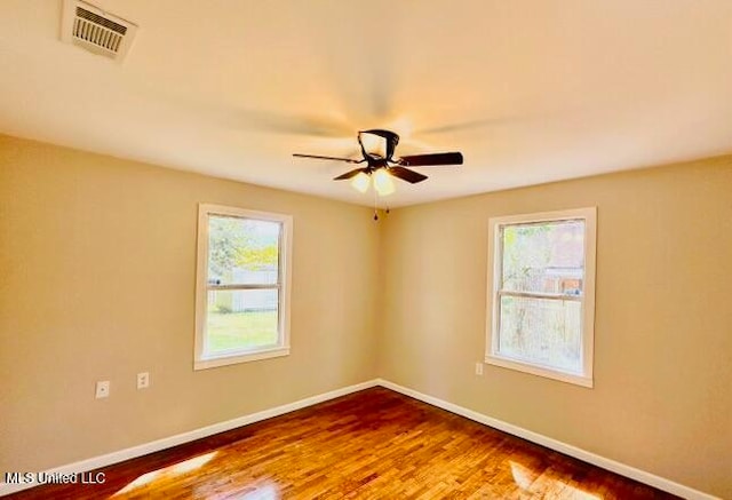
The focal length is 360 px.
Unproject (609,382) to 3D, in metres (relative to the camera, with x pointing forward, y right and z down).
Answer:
(2.93, 1.97, 1.08)

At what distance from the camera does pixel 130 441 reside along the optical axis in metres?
2.89

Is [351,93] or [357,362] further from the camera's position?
[357,362]

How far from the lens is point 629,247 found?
9.36 feet

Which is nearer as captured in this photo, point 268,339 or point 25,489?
point 25,489

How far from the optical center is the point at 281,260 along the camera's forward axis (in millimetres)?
3949

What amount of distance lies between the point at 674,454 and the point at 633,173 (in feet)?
6.90

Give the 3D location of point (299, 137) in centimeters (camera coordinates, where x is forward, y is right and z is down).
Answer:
(235, -44, -73)

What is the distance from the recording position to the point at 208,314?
11.2 feet

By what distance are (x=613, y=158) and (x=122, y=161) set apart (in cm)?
376

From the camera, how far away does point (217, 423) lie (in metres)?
3.38

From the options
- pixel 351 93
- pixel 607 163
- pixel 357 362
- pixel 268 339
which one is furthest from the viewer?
pixel 357 362

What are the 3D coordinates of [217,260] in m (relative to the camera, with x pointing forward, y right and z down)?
(3.48, -1.43, 0.10)

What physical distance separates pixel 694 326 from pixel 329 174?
301cm

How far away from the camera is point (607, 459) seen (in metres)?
2.89

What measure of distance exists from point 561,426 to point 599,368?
2.10 feet

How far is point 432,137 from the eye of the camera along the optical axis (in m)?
2.30

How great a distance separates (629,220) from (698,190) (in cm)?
44

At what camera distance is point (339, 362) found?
14.6 feet

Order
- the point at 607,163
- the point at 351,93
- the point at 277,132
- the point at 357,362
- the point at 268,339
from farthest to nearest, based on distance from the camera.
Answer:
1. the point at 357,362
2. the point at 268,339
3. the point at 607,163
4. the point at 277,132
5. the point at 351,93

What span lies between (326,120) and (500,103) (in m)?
0.93

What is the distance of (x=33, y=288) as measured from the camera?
251 centimetres

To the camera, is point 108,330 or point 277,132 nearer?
point 277,132
